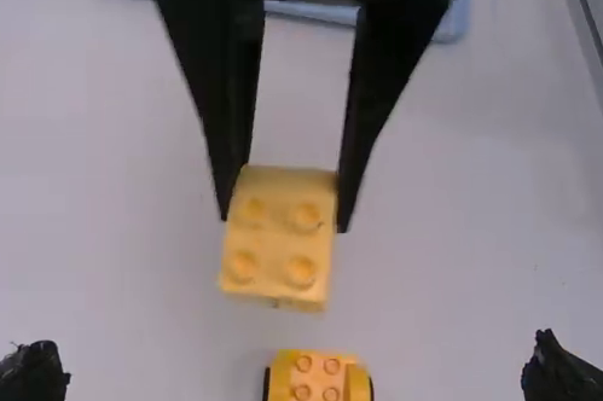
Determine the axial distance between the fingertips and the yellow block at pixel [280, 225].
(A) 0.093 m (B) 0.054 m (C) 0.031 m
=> (B) 0.054 m
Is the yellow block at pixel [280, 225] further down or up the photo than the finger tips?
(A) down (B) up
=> (B) up
